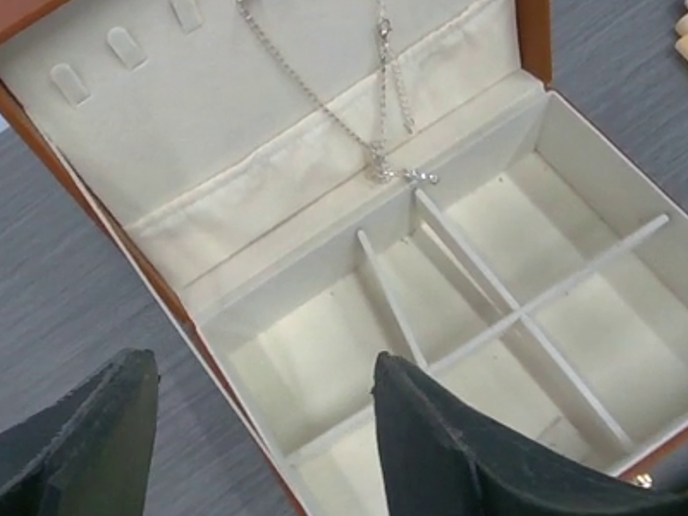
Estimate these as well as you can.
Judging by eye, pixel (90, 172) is 273 millimetres from the camera.
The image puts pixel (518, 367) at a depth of 364 millimetres.
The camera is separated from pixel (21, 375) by 394 millimetres.
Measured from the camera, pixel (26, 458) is 81 millimetres away.
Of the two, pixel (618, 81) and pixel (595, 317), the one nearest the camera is pixel (595, 317).
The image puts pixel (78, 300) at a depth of 410 millimetres.
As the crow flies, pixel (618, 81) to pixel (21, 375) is 407 millimetres.
